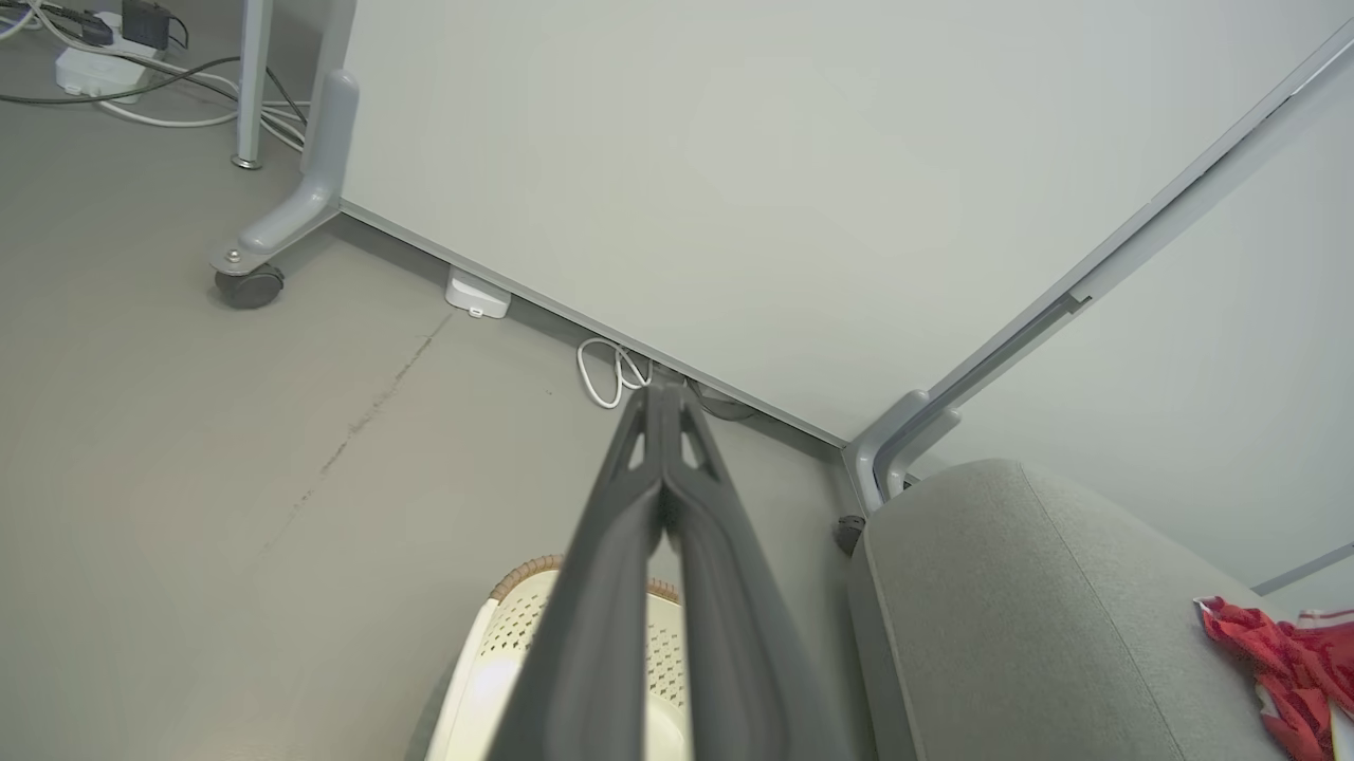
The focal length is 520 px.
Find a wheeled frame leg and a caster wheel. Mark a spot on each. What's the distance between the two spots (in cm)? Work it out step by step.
Wheeled frame leg: pixel (308, 209), depth ≈ 65.0 cm
Caster wheel: pixel (251, 289), depth ≈ 58.1 cm
Offset across the image ≈ 11.3 cm
Depth offset = 65.0 − 58.1 = 6.9 cm
Distance = √(offset across the image² + depth offset²) = √(11.3² + 6.9²) = 13.2 cm
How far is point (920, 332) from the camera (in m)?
0.799
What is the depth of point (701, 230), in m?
0.710
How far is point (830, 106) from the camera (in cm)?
60.8
